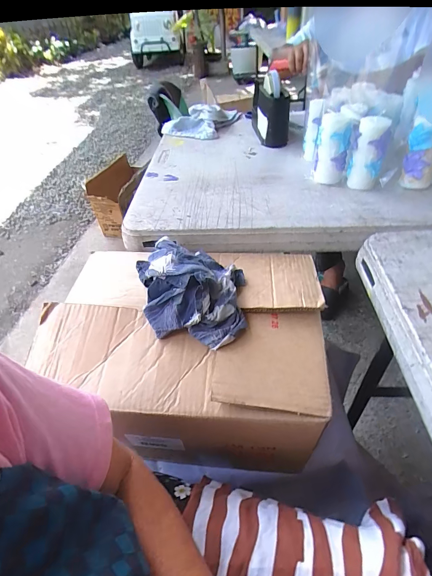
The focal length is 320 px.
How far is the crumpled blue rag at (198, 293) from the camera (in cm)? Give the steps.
Endpoints: (164, 236), (164, 338)
Real size ≈ 13.5 cm
Size in the image = 338 − 236 = 102 px
Depth = focal length × real size / size in the image = 320 × 13.5 / 102 = 42.4 cm
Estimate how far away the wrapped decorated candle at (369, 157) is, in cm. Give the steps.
Endpoints: (380, 115), (359, 190)
Real size ≈ 13.0 cm
Size in the image = √((380 − 359)² + (190 − 115)²) = 78 px
Depth = focal length × real size / size in the image = 320 × 13.0 / 78 = 53.3 cm
